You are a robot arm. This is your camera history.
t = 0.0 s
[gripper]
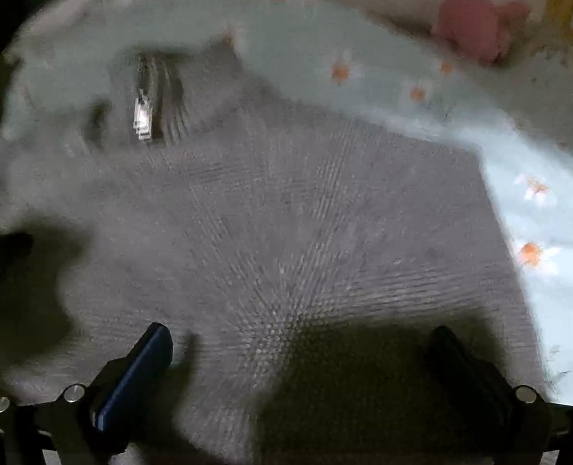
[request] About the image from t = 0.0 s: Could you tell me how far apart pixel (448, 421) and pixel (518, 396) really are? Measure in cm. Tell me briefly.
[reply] Somewhere around 3.7 cm.
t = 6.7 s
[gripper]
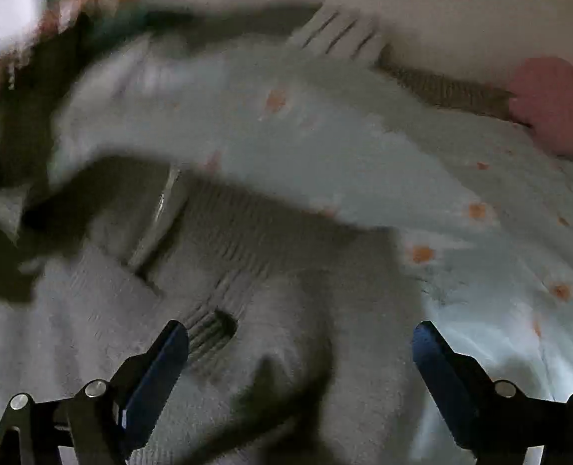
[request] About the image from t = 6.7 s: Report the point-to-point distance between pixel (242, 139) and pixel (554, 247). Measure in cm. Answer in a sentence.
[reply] I get 35.4 cm.
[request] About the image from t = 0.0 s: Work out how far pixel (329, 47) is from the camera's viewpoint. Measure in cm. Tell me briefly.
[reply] Roughly 31.0 cm.
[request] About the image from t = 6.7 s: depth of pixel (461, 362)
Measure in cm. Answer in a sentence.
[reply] Pixel (461, 362) sits about 7.7 cm away.
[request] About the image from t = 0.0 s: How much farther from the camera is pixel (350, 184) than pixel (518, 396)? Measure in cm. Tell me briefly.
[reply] Estimated 10.3 cm.
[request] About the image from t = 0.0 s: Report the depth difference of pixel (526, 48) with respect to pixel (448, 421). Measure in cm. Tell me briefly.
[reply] Around 36.2 cm deeper.
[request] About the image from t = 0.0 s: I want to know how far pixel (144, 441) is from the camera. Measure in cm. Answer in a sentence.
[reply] It's 8.1 cm away.
